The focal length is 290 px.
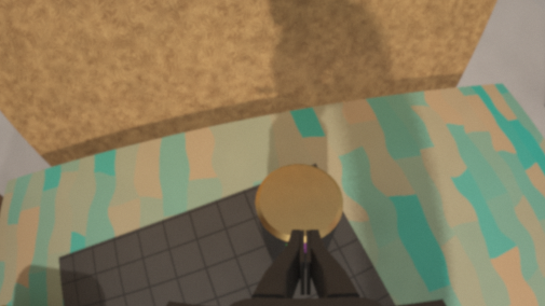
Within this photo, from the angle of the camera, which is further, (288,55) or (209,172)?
(288,55)

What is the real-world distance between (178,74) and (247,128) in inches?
6.92

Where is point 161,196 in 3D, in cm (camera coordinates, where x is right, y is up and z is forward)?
(-15.0, -5.7, 36.6)

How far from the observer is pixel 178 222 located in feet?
1.127

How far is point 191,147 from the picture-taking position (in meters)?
0.411

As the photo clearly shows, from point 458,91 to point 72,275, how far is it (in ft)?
2.308

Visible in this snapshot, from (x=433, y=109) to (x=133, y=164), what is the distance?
0.491 metres

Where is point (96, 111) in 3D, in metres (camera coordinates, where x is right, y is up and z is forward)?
(-0.347, 0.083, 0.494)

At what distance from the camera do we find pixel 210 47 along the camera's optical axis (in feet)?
1.490

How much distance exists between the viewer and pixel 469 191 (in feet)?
1.119

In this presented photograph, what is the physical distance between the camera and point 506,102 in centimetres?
44.3

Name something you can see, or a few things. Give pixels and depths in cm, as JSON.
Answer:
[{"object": "can", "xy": [298, 206], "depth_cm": 23.0}]

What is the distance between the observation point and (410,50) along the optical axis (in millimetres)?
532

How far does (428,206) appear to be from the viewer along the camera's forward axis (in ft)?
1.097

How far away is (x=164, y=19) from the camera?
39.1 cm

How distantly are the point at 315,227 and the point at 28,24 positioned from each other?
0.507 m
